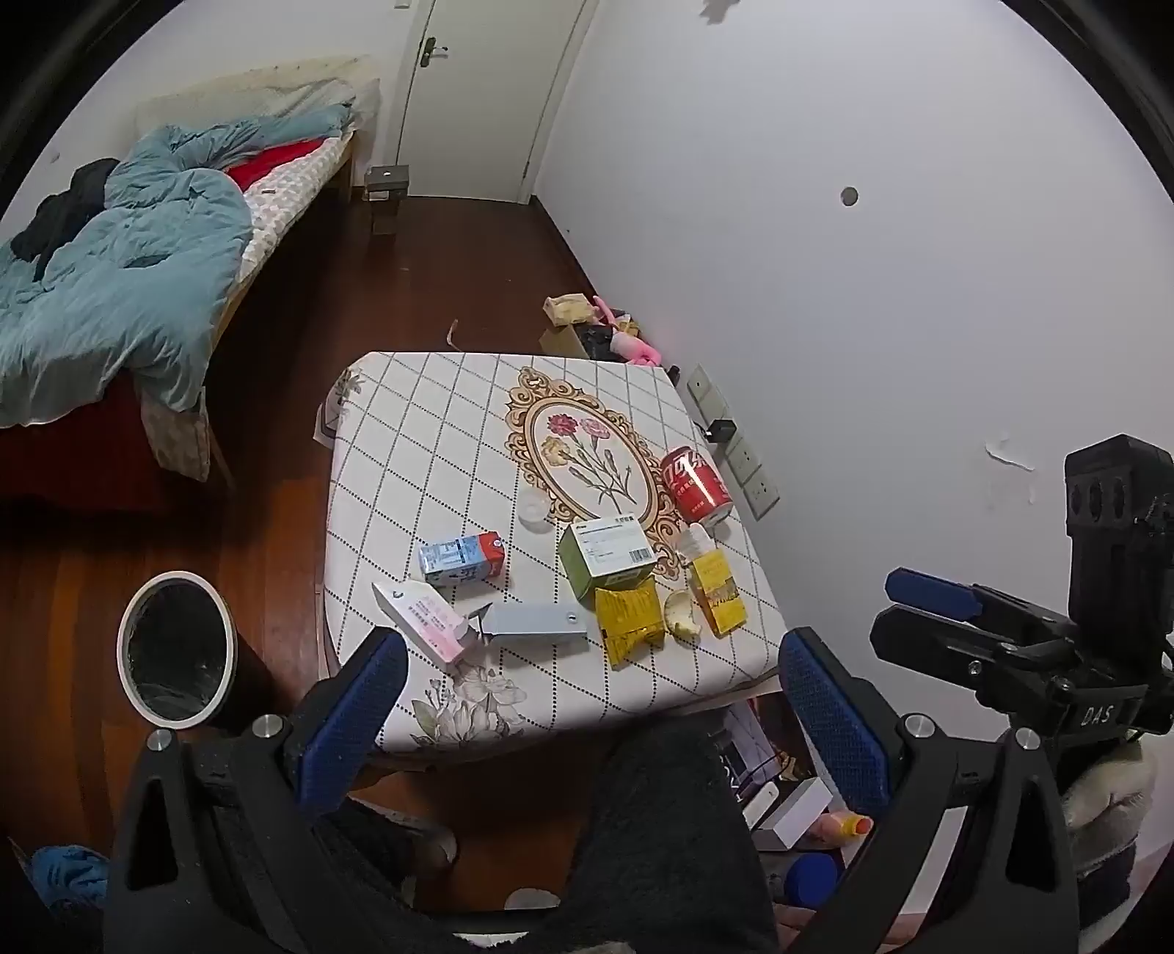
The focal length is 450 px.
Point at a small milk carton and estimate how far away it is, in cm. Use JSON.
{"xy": [464, 558], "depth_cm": 43.8}
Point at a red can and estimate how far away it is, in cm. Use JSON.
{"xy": [694, 486], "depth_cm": 59.5}
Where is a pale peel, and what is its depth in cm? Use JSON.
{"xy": [680, 616], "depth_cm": 52.4}
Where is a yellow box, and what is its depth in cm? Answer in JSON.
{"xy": [715, 593], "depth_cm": 53.3}
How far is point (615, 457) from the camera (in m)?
0.66
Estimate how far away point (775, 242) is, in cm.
84.5
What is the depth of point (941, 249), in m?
0.50
